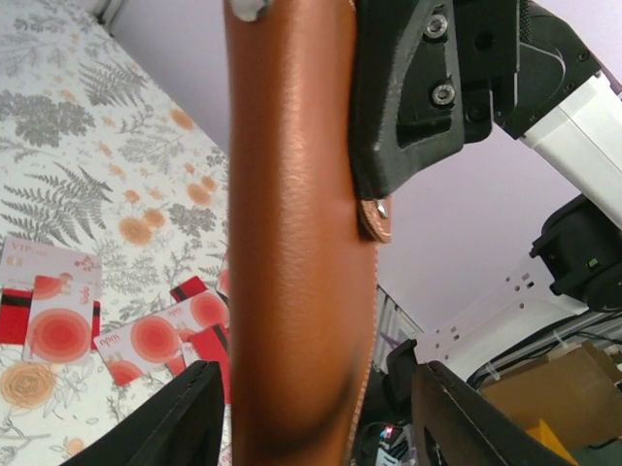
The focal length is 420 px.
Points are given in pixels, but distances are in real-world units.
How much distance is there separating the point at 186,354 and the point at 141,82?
489mm

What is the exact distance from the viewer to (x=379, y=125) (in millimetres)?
86

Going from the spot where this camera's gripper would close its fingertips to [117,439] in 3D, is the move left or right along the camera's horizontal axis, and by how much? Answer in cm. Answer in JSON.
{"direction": "left", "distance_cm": 3.0}

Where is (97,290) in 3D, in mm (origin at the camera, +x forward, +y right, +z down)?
(436, -222, 60)

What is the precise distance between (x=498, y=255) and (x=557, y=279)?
40.4 cm

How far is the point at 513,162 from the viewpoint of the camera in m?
0.706

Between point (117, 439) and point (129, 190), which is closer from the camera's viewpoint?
point (117, 439)

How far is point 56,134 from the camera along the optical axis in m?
0.519

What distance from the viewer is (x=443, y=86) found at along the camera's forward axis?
0.130 metres

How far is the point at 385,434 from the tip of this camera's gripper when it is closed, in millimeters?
574

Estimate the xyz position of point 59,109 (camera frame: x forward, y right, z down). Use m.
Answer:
(0.548, -0.330, -0.163)

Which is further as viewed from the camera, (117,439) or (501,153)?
(501,153)

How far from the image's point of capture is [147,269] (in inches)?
19.58

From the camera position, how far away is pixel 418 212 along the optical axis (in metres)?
0.787

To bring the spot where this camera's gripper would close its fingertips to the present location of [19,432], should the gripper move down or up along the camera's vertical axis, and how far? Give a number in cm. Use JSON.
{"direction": "down", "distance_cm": 12.0}

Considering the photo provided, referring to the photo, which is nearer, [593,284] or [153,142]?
[593,284]

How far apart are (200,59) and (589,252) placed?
2.273 feet

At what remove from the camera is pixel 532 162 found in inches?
27.49

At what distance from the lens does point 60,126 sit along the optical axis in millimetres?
532

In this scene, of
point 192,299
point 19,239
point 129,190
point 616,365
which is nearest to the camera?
point 19,239

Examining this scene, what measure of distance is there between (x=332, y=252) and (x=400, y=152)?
34 millimetres

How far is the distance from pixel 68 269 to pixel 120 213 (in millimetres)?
112

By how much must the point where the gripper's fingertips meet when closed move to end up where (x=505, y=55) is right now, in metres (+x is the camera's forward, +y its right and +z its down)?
(0.050, 0.066, -0.096)

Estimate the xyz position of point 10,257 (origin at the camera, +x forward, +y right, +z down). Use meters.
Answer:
(0.392, -0.282, 0.023)

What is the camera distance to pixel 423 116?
0.133 metres

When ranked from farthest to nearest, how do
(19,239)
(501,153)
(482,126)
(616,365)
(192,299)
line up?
1. (616,365)
2. (501,153)
3. (192,299)
4. (19,239)
5. (482,126)

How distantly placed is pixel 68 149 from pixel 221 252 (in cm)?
23.3
